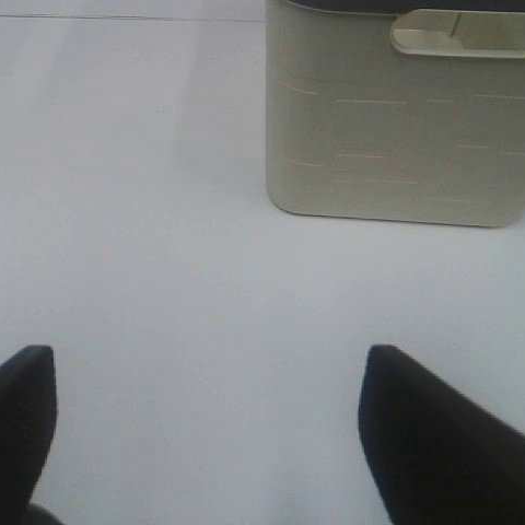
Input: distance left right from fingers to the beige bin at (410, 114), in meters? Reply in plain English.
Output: The off-center distance of the beige bin at (410, 114) from the gripper centerline is 0.144 m right.
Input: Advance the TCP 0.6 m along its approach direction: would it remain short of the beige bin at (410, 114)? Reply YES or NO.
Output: NO
